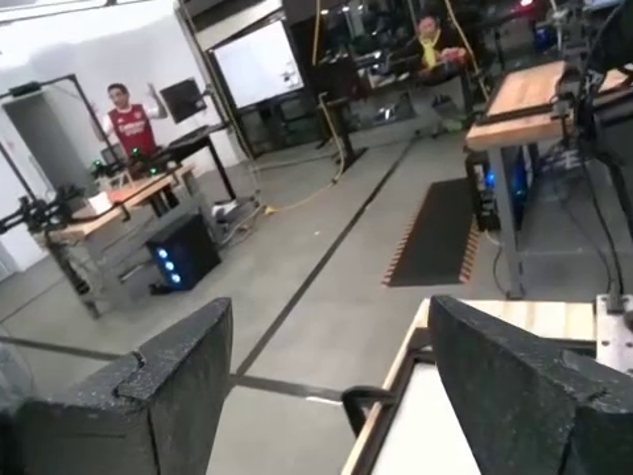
How far away from the viewer does the surface at x=600, y=141 sit? Use cm. No need to be exact.
56
How much farther from the camera is the surface at x=252, y=190 than the surface at x=625, y=304? Use cm. No need to be exact.
413
Is the surface at x=351, y=188 out past 300 centimeters from the camera?
Yes.
Let me check the distance from the surface at x=351, y=188 to the surface at x=50, y=308. Use cm. No need to be exact.
318
Quick one: depth of the surface at x=50, y=308? Use cm. No need to be exact.
393
